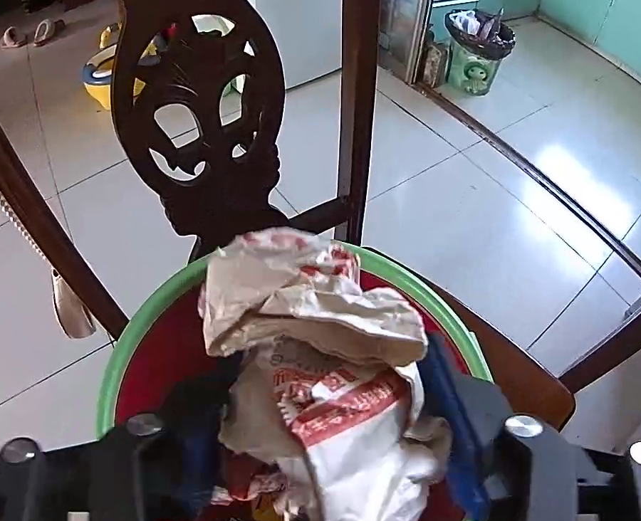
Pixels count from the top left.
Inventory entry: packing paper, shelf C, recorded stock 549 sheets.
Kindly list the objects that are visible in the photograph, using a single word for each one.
Paper, gripper, chair, container, bin, floor, footwear
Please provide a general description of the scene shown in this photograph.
The photograph looks down at crumpled white paper with red print, positioned between dark gripper parts above a round container with a green rim and a red interior. A carved dark wooden chair back stands behind the container. The floor is covered in pale, glossy tiles, and a bin with a dark liner is visible in the background.
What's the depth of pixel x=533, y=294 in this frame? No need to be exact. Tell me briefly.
Maybe 1.1 meters.
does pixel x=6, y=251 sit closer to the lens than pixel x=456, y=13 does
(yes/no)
Yes
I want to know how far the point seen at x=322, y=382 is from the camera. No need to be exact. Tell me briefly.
About 0.1 meters from the camera.
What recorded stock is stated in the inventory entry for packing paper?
549 sheets
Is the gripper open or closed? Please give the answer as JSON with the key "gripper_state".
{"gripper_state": "open"}
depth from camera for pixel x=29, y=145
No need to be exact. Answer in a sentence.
The depth is 1.4 meters.
